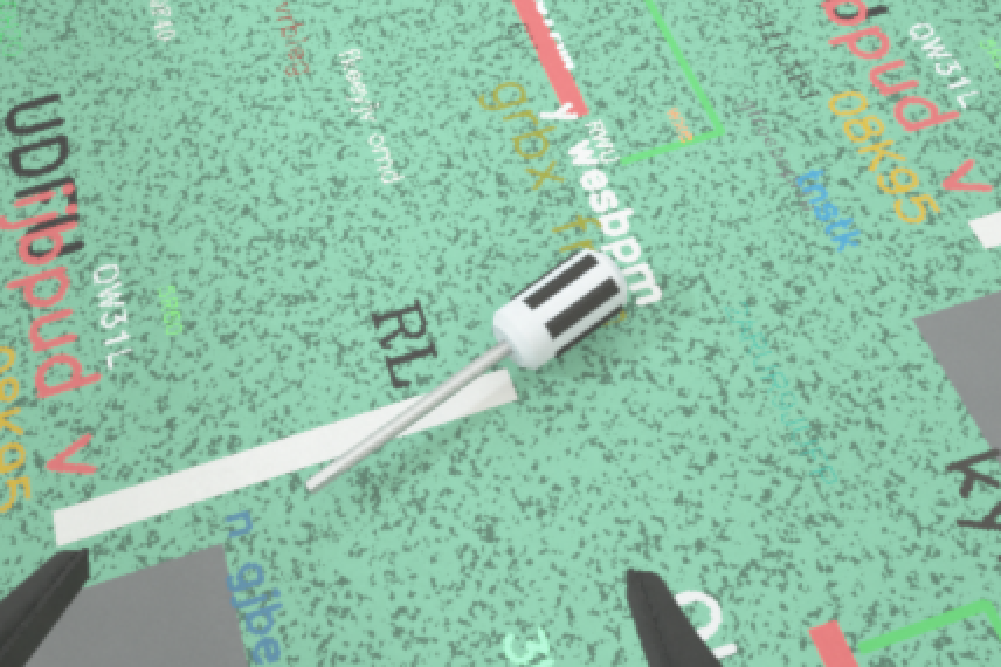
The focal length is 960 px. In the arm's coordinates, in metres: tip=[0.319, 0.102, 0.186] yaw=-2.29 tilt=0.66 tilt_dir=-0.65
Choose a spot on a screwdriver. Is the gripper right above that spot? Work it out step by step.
Screwdriver: pixel (522, 338)
Spot straight below the gripper: (421, 660)
Offset right in the picture: about 0.028 m
Offset up in the picture: about 0.087 m
Picture right, in the arm's axes = (cos(yaw), sin(yaw)) = (cos(-2.29), sin(-2.29)) = (-0.659, -0.752)
Picture up, in the arm's axes = (-sin(yaw), cos(yaw)) = (0.752, -0.659)
Move = offset right * picture right + offset up * picture up = 0.028 * (-0.659, -0.752) + 0.087 * (0.752, -0.659) = (0.047, -0.078) m
Goal = tip + move = (0.319, 0.102) + (0.047, -0.078) = (0.366, 0.024) m
Length of the move = sqrt(0.047^2 + (-0.078)^2) = 0.091 m
Lined up (within 0.02 m)? 0.091 >= 0.02, so no
